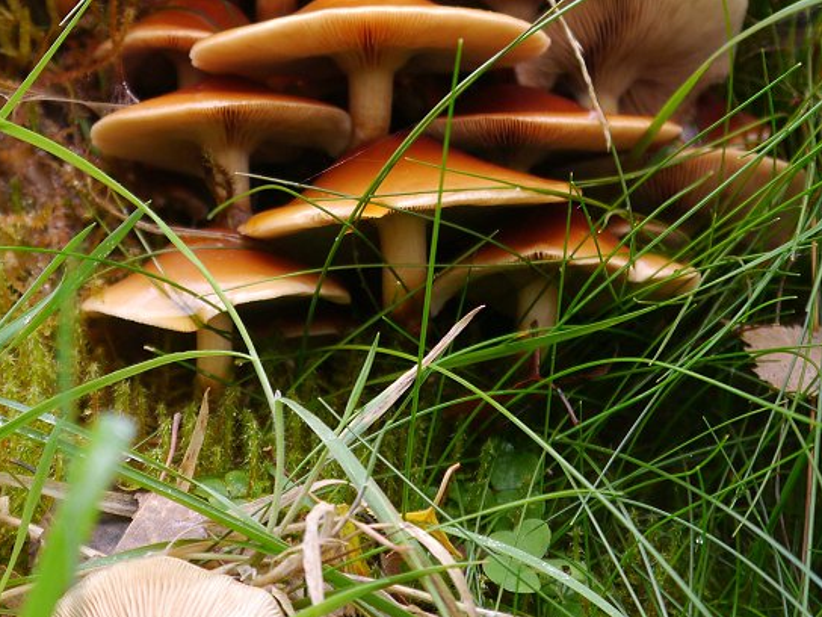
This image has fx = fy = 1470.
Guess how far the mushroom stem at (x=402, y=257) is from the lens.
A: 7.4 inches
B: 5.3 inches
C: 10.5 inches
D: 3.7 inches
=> C
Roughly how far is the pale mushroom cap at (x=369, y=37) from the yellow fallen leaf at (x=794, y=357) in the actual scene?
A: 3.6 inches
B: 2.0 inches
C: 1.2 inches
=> A
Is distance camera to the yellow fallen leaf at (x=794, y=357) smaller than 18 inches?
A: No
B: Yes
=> B
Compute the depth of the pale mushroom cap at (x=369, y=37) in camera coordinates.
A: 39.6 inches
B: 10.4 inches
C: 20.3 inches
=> B
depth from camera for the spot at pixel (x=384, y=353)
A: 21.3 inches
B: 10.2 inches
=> B
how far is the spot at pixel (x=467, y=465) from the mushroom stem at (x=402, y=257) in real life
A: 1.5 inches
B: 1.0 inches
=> A
